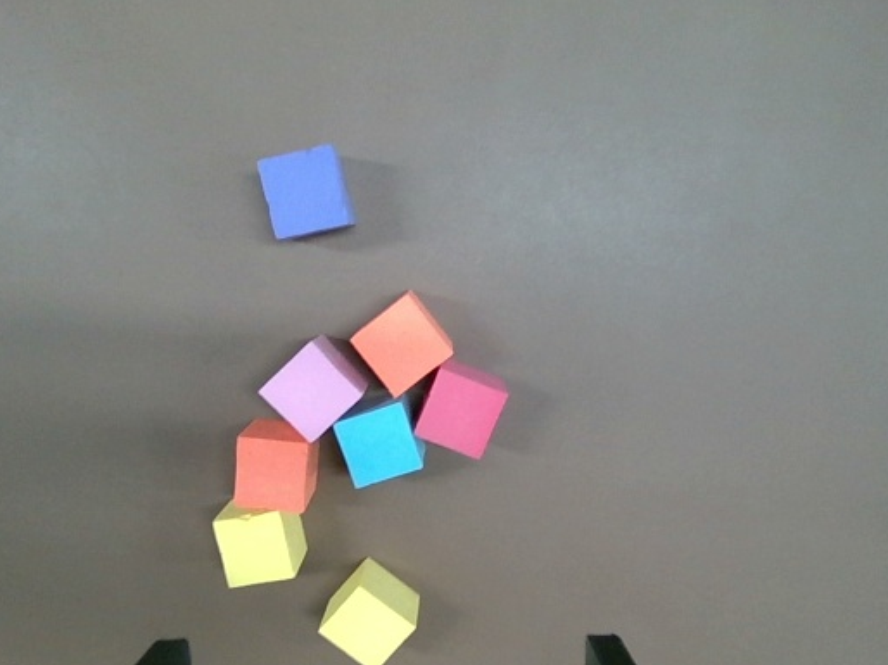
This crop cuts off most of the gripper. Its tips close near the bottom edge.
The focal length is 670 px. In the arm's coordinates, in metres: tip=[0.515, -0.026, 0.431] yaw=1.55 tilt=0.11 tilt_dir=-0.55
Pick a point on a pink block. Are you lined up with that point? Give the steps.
Pink block: at (467, 399)
Spot straight below the gripper: (440, 380)
Offset right in the image ≈ 0.021 m
Offset up in the image ≈ -0.016 m
Image right, in the arm's axes = (cos(yaw), sin(yaw)) = (cos(1.55), sin(1.55)) = (0.021, 1.000)
Image up, in the arm's axes = (-sin(yaw), cos(yaw)) = (-1.000, 0.021)
Move = offset right · image right + offset up · image up = 0.021 · (0.021, 1.000) + (-0.016) · (-1.000, 0.021) = (0.016, 0.021) m
Goal = tip + move = (0.515, -0.026) + (0.016, 0.021) = (0.531, -0.005) m
Distance to move = √(0.016² + 0.021²) = 0.026 m
Lined up (within 0.02 m)? 0.026 ≥ 0.02, so no
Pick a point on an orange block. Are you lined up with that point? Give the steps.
Orange block: at (279, 462)
Spot straight below the gripper: (440, 380)
Offset right in the image ≈ -0.134 m
Offset up in the image ≈ -0.068 m
Image right, in the arm's axes = (cos(yaw), sin(yaw)) = (cos(1.55), sin(1.55)) = (0.021, 1.000)
Image up, in the arm's axes = (-sin(yaw), cos(yaw)) = (-1.000, 0.021)
Move = offset right · image right + offset up · image up = -0.134 · (0.021, 1.000) + (-0.068) · (-1.000, 0.021) = (0.065, -0.135) m
Goal = tip + move = (0.515, -0.026) + (0.065, -0.135) = (0.580, -0.161) m
Distance to move = √(0.065² + (-0.135)²) = 0.150 m
Lined up (within 0.02 m)? 0.150 ≥ 0.02, so no
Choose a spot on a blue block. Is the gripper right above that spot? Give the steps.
Blue block: at (301, 183)
Spot straight below the gripper: (440, 380)
Offset right in the image ≈ -0.103 m
Offset up in the image ≈ 0.151 m
Image right, in the arm's axes = (cos(yaw), sin(yaw)) = (cos(1.55), sin(1.55)) = (0.021, 1.000)
Image up, in the arm's axes = (-sin(yaw), cos(yaw)) = (-1.000, 0.021)
Move = offset right · image right + offset up · image up = -0.103 · (0.021, 1.000) + 0.151 · (-1.000, 0.021) = (-0.153, -0.100) m
Goal = tip + move = (0.515, -0.026) + (-0.153, -0.100) = (0.362, -0.126) m
Distance to move = √((-0.153)² + (-0.100)²) = 0.183 m
Lined up (within 0.02 m)? 0.183 ≥ 0.02, so no
